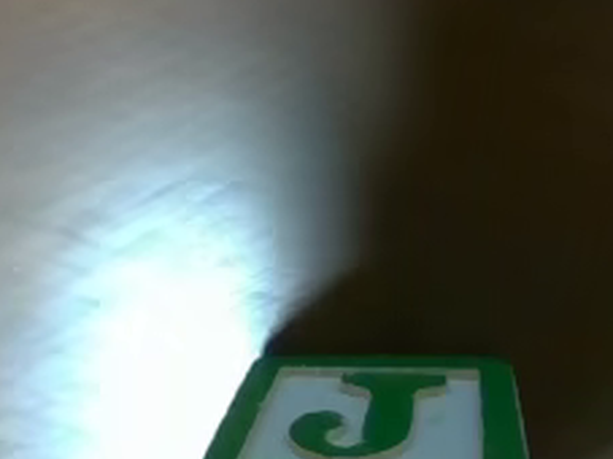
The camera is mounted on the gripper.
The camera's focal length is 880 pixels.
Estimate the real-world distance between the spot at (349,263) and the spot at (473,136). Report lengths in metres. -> approx. 0.020 metres
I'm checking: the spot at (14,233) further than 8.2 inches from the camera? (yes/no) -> no
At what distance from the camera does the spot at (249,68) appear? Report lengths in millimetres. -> approx. 95 millimetres
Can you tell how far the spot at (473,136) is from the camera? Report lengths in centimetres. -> approx. 9.3 centimetres
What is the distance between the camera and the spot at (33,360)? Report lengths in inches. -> approx. 4.3 inches
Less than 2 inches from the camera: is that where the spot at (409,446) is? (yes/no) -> no
